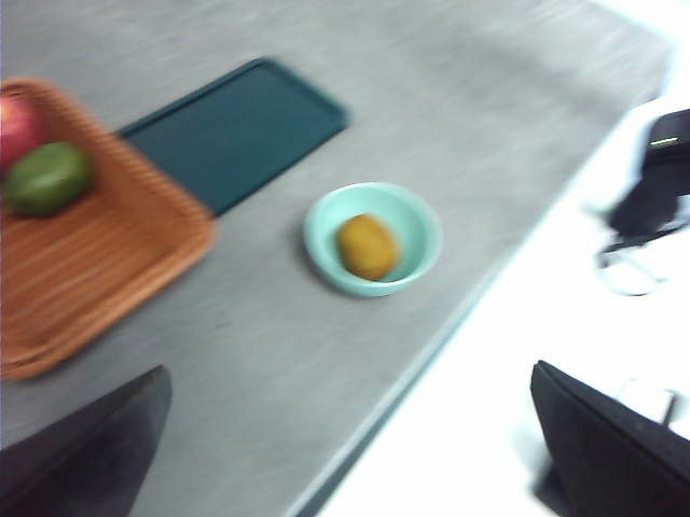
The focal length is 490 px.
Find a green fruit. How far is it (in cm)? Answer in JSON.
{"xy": [46, 178], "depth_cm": 43.4}
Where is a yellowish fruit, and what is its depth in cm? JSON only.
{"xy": [367, 246], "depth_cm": 45.6}
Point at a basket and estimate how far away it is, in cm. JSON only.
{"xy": [98, 260], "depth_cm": 44.5}
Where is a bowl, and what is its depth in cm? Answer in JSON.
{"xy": [421, 221], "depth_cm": 49.4}
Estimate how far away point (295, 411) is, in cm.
40.3
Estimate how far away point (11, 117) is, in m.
0.444
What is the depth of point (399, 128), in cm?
62.6
